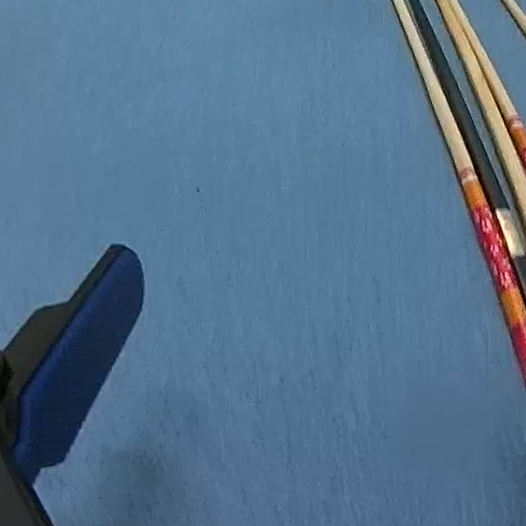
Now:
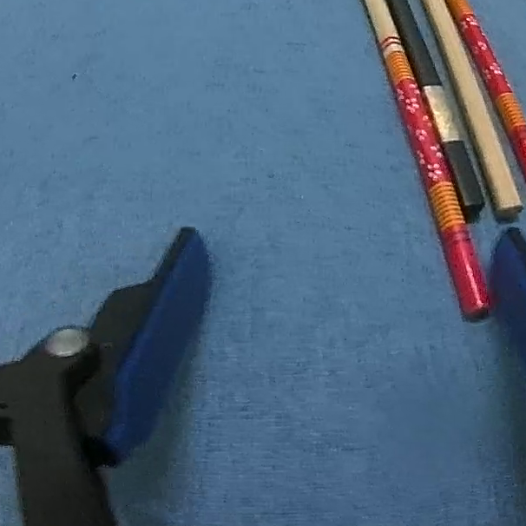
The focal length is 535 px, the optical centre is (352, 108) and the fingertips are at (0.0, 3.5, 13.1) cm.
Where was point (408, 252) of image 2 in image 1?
[486, 340]
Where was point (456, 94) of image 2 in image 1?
[521, 215]
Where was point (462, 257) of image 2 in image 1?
out of view
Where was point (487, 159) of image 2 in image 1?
out of view
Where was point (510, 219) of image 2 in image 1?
out of view
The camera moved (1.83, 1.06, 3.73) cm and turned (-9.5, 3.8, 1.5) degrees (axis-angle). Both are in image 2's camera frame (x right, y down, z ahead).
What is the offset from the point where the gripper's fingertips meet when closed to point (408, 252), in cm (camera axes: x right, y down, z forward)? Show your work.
Same point in image 1: (486, 340)
Lens distortion: too large to triangulate
Depth by eye: about 12.5 cm
Right of the camera: about 1.4 cm
Down from the camera: about 3.5 cm
Offset = (right, down, depth) - fingertips = (1.4, 3.5, 12.5) - (0.0, 3.5, 13.1) = (1.4, 0.0, -0.6) cm
Would closing now pinch that exact spot? yes
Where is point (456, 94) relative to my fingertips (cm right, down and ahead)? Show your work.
Same point in image 1: (521, 215)
Lens distortion: too large to triangulate
Depth by eye: about 15.9 cm
Right of the camera = (x - centre x) * depth / focal length = (456 - 352) * 15.9 / 535 = 3.1 cm
Down from the camera = (y - centre y) * depth / focal length = (94 - 108) * 15.9 / 535 = -0.4 cm
Offset = (right, down, depth) - fingertips = (3.1, -0.4, 15.9) - (0.0, 3.5, 13.1) = (3.1, -3.9, 2.8) cm
Would closing now pinch that exact spot? no
